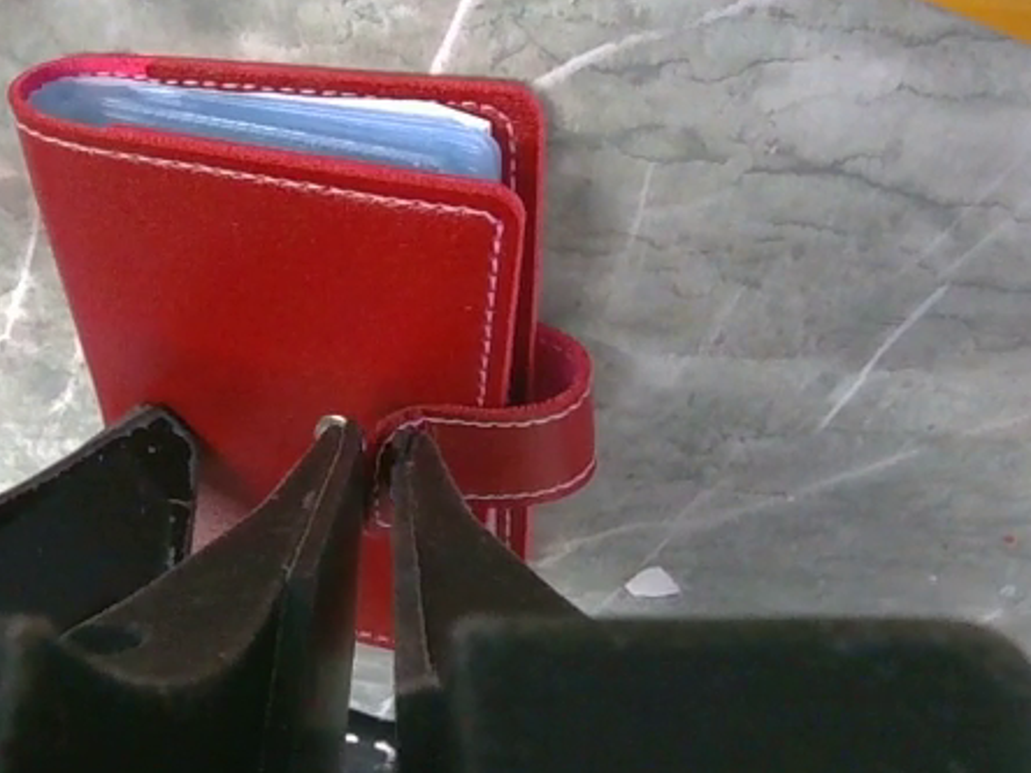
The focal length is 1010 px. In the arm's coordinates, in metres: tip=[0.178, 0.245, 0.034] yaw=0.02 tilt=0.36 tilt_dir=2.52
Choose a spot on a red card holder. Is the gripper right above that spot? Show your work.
Red card holder: pixel (303, 286)
Going straight down, the gripper lands at: (392, 406)
Offset right in the image ≈ -0.014 m
Offset up in the image ≈ 0.019 m
Image right, in the arm's axes = (cos(yaw), sin(yaw)) = (cos(0.02), sin(0.02)) = (1.000, 0.020)
Image up, in the arm's axes = (-sin(yaw), cos(yaw)) = (-0.020, 1.000)
Move = offset right × image right + offset up × image up = -0.014 × (1.000, 0.020) + 0.019 × (-0.020, 1.000) = (-0.014, 0.019) m
New position = tip + move = (0.178, 0.245) + (-0.014, 0.019) = (0.164, 0.264) m
Distance to move = √((-0.014)² + 0.019²) = 0.024 m
Lined up (within 0.02 m)? 0.024 ≥ 0.02, so no
